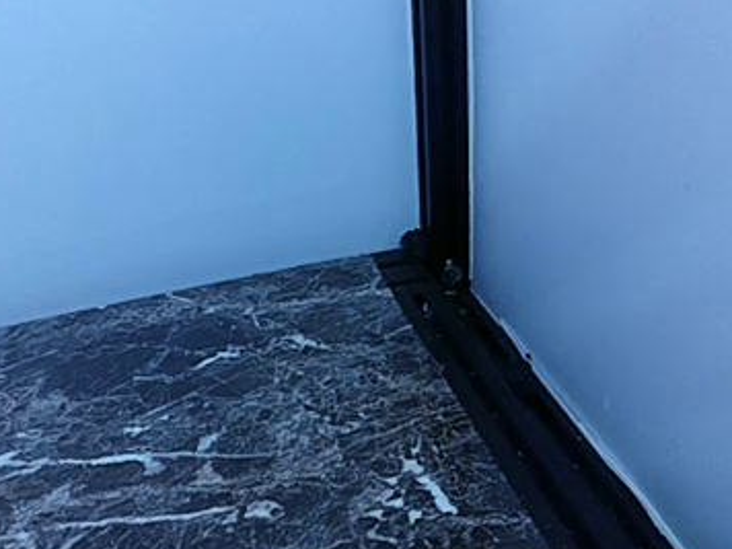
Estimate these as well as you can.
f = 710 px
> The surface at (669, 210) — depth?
roughly 10.9 inches
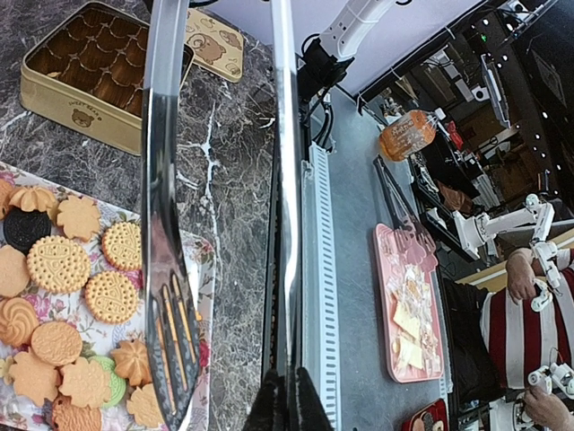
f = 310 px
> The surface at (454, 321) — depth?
roughly 32.1 inches
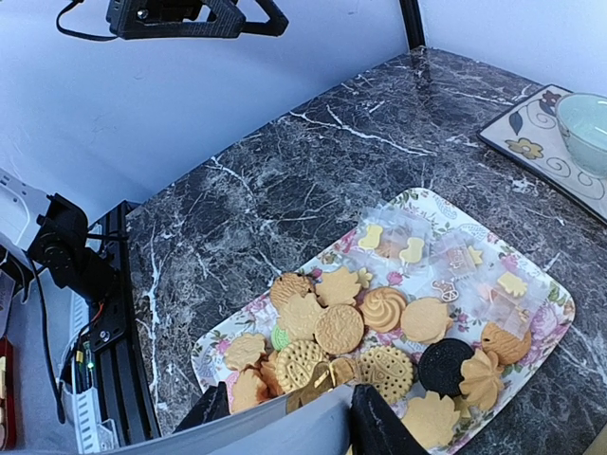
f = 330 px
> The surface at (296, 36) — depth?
roughly 21.0 inches
